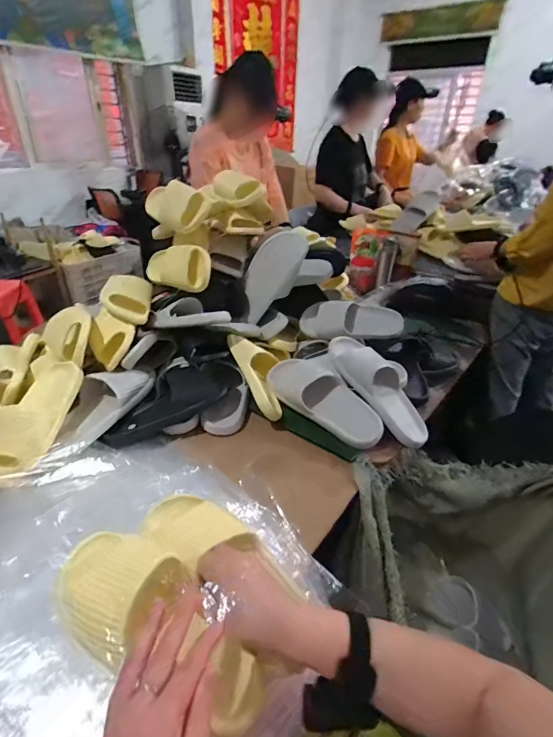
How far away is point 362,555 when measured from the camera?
0.709 m

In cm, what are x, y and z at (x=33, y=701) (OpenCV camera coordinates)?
(-23.8, 32.8, 36.8)

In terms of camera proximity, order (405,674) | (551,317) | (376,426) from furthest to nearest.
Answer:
1. (551,317)
2. (376,426)
3. (405,674)

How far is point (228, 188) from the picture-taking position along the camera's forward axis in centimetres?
94.3

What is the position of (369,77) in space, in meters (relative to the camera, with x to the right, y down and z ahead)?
(0.506, -1.583, 2.036)

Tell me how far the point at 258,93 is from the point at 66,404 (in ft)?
4.760

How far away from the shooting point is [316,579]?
42.9 centimetres

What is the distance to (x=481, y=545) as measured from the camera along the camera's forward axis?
0.891 metres

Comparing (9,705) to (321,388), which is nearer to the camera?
(9,705)

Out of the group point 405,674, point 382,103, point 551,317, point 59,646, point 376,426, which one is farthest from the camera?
point 382,103

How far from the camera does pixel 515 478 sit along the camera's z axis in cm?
84.1

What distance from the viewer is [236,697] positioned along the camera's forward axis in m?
0.350

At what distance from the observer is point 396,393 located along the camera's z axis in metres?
0.822

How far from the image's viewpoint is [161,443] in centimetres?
70.0

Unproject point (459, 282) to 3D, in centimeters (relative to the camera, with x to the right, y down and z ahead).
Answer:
(76.8, -36.2, 157.0)

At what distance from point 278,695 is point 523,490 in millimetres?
667

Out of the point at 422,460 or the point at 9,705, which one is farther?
the point at 422,460

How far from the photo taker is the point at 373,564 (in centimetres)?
69.9

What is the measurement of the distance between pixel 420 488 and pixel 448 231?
1600mm

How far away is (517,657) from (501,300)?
1.030 meters

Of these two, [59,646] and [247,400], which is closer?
[59,646]

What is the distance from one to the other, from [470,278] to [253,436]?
122.5 centimetres

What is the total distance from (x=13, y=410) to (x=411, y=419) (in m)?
0.767
